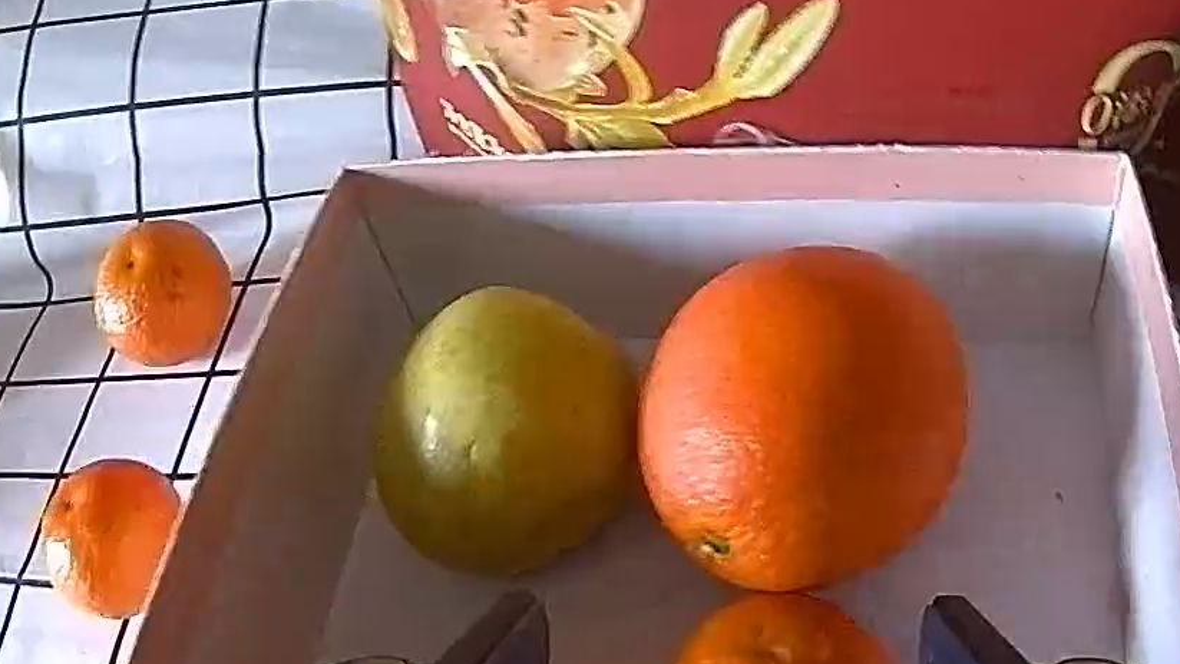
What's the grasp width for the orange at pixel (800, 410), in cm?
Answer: ~6.6 cm
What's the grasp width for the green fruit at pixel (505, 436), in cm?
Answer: ~5.7 cm
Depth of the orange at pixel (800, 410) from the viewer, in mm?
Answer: ~201 mm
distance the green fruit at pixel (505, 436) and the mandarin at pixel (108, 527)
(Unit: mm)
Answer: ~115 mm
